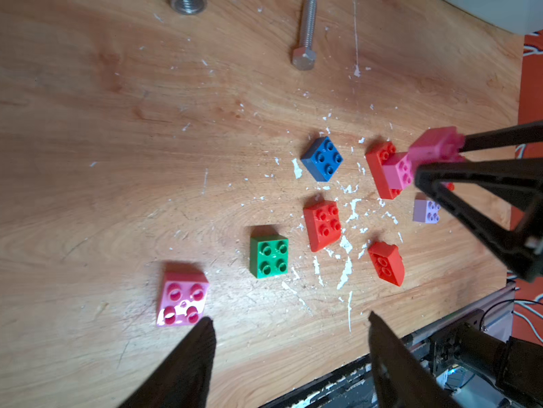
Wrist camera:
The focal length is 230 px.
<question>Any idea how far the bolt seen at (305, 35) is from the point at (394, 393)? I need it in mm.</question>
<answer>254 mm</answer>
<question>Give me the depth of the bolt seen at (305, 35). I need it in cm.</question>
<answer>21.5 cm</answer>
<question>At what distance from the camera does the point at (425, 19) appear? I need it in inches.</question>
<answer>12.5 in</answer>
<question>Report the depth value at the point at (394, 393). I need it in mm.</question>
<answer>73 mm</answer>
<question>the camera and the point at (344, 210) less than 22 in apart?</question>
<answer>Yes</answer>
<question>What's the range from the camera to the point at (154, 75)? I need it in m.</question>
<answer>0.176 m</answer>
